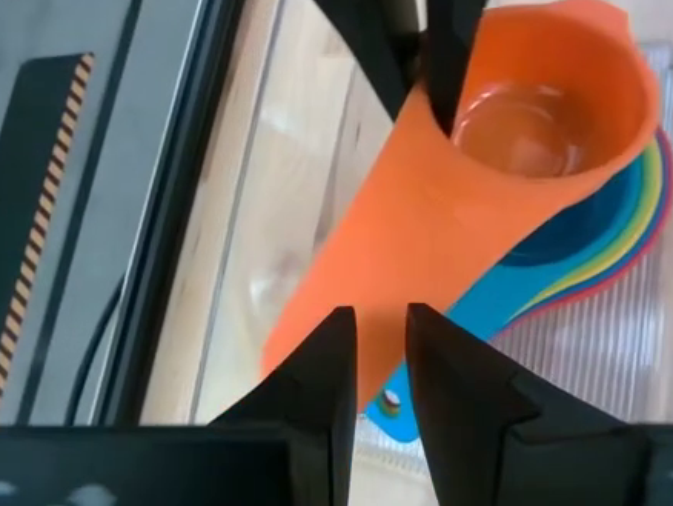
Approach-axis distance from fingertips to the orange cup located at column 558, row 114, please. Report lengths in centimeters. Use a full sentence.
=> The orange cup located at column 558, row 114 lies ahead of the gripper tips, along the gripper axis, by 6.2 centimeters.
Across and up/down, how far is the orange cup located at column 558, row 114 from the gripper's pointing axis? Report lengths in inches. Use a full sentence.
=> Aligning the claw with the orange cup located at column 558, row 114 in the end effector's frame takes 2.4 inches right and 1.6 inches up.
